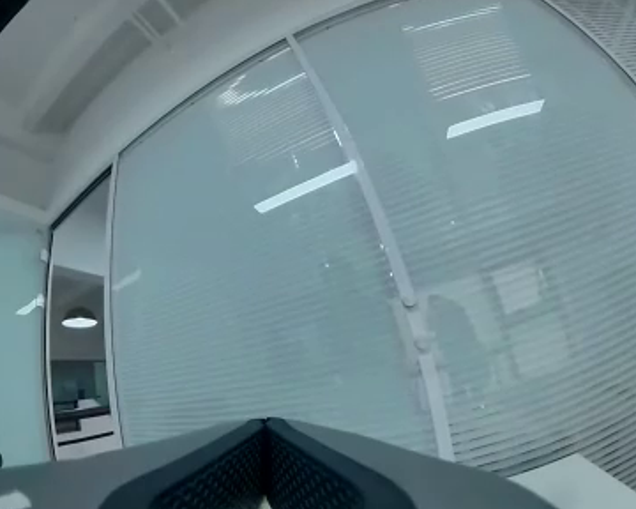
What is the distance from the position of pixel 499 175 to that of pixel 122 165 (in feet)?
5.308

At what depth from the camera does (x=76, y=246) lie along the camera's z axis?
5.273 feet

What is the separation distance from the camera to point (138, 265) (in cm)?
91.4

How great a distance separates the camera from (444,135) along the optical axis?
0.697 meters

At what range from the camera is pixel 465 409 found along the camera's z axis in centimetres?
49.3

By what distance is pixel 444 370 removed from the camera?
0.531 metres

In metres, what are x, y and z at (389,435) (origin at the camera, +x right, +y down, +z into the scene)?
(0.178, 0.403, 0.525)

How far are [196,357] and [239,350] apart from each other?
16.1 cm

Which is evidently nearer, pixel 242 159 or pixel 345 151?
pixel 345 151

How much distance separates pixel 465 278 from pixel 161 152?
1271 millimetres

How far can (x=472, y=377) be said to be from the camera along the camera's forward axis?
1.677ft

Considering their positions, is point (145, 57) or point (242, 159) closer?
point (242, 159)

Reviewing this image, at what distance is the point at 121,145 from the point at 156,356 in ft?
4.072

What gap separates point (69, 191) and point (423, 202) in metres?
2.136

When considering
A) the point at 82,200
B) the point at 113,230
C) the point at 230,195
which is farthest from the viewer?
the point at 82,200

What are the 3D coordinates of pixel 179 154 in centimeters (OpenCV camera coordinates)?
(-57.7, -44.6, 102.3)

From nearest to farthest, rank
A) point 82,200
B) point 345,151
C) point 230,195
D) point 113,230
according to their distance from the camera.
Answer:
point 345,151, point 230,195, point 113,230, point 82,200

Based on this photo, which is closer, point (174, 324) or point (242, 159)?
point (174, 324)

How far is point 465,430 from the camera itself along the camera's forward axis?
47.6cm

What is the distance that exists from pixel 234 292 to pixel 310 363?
12.03 inches

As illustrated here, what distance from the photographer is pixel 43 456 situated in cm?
77.8

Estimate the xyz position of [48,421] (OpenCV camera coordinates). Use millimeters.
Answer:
(-1622, 1000, 916)

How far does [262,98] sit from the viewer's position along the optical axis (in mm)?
961
